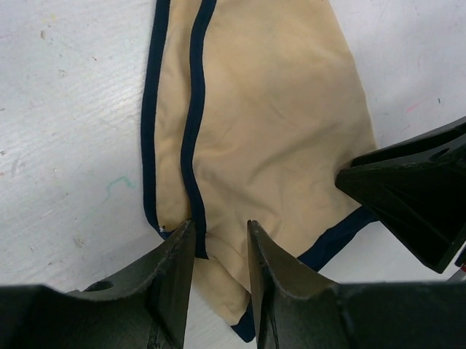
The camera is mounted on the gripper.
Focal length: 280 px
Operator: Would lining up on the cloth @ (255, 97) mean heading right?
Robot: Yep
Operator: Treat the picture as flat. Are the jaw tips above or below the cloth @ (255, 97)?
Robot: Below
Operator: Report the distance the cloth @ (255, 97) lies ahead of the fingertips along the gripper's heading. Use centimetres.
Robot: 7.2
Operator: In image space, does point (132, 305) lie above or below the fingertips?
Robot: Below
